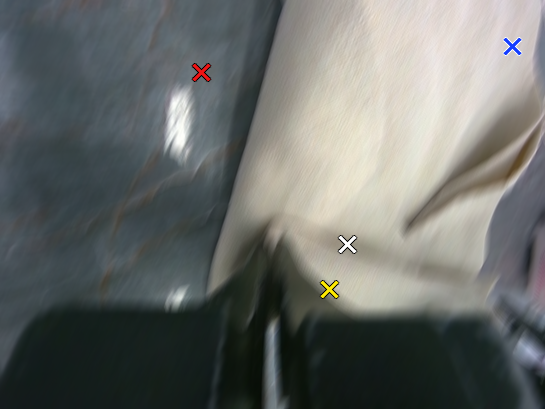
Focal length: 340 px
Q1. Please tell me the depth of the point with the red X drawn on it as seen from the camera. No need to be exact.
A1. about 11 cm

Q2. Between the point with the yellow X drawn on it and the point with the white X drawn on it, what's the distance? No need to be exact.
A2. about 3 cm

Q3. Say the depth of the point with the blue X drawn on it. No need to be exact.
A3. about 20 cm

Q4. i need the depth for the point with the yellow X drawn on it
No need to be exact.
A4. about 17 cm

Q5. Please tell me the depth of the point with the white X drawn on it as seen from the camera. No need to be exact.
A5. about 18 cm

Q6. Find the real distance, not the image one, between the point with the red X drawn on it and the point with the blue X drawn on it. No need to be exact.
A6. about 20 cm

